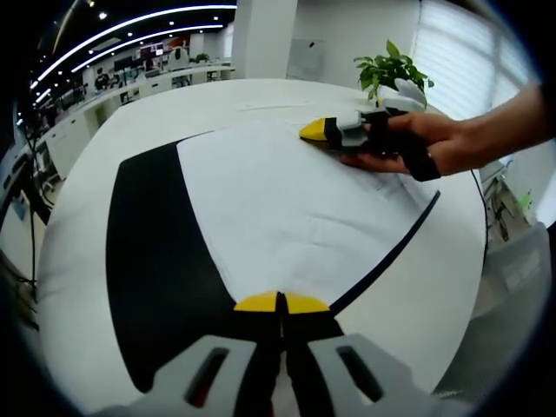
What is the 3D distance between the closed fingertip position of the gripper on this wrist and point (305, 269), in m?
0.028

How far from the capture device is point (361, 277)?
0.131 m

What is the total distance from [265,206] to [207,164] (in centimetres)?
10.5

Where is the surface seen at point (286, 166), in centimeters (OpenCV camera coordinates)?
(0.8, -5.3, 22.6)

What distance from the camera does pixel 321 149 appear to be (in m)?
0.264

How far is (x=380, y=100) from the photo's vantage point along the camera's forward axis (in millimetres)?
186

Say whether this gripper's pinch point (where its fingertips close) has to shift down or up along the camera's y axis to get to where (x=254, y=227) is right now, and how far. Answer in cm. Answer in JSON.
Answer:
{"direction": "up", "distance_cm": 4.2}

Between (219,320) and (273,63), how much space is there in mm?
3124

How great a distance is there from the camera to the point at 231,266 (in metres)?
0.133

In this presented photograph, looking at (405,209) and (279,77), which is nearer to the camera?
(405,209)

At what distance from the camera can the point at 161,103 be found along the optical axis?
46.5 centimetres

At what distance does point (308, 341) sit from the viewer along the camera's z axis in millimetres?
60

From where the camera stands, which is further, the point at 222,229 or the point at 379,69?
the point at 379,69

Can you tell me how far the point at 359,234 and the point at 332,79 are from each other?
123.65 inches

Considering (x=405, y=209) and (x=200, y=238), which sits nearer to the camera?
(x=200, y=238)

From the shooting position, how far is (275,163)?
228mm

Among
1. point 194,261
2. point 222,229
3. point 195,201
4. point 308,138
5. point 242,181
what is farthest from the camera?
point 308,138

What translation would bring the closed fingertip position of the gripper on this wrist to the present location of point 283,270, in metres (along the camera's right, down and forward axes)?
(-0.001, -0.011, 0.018)

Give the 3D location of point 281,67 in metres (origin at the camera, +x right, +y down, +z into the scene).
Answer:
(0.017, -2.271, 2.307)

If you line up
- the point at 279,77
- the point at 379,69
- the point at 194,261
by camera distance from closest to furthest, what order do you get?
the point at 194,261 < the point at 379,69 < the point at 279,77

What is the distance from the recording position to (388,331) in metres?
0.104

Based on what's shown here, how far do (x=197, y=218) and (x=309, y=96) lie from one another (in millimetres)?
626

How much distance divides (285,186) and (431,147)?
175 mm

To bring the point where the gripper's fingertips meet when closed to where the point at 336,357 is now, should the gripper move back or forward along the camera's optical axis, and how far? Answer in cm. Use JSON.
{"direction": "back", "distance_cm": 6.8}

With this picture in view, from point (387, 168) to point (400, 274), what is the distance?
0.428 ft

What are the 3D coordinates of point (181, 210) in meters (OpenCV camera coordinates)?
(-0.100, 0.002, 0.166)

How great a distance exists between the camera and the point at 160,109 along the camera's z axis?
416mm
